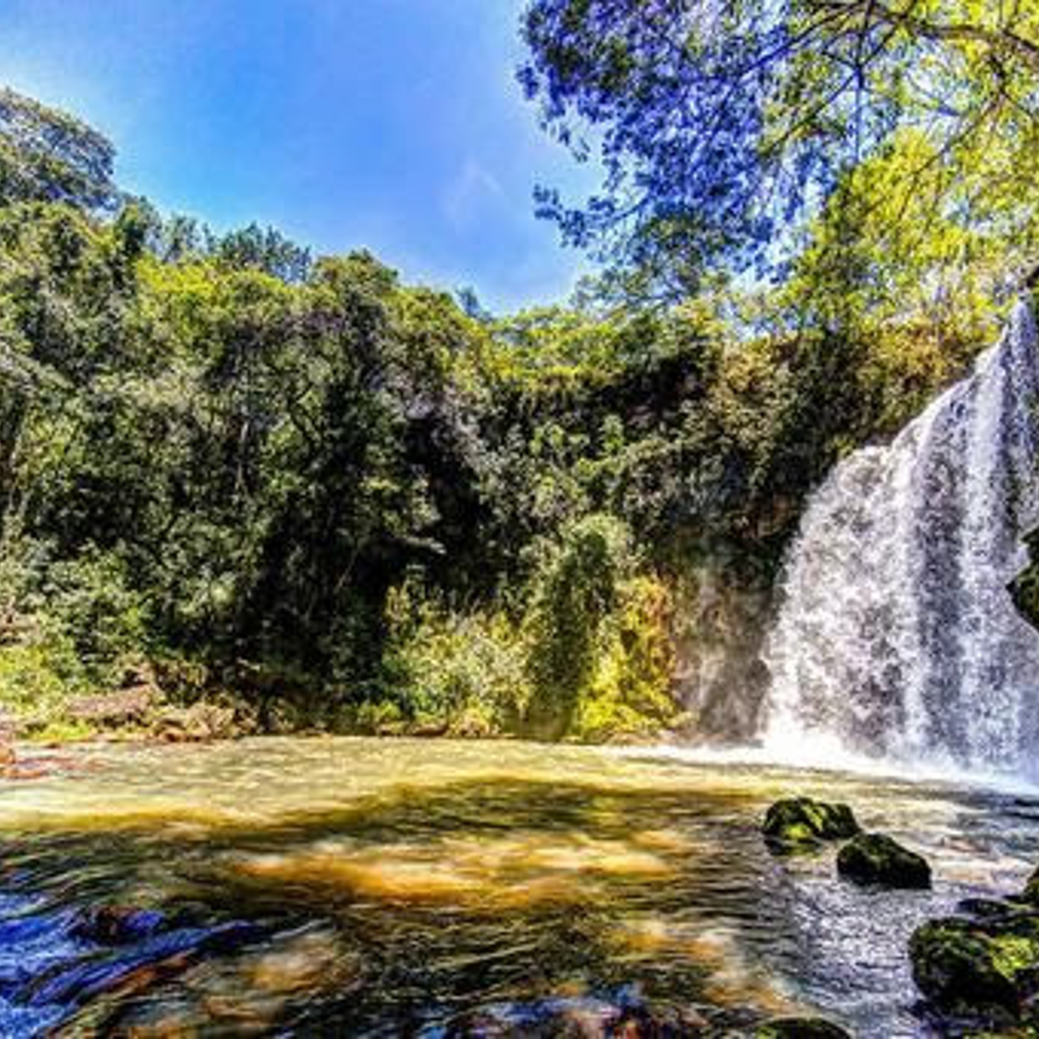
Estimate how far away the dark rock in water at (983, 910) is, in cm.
373.8
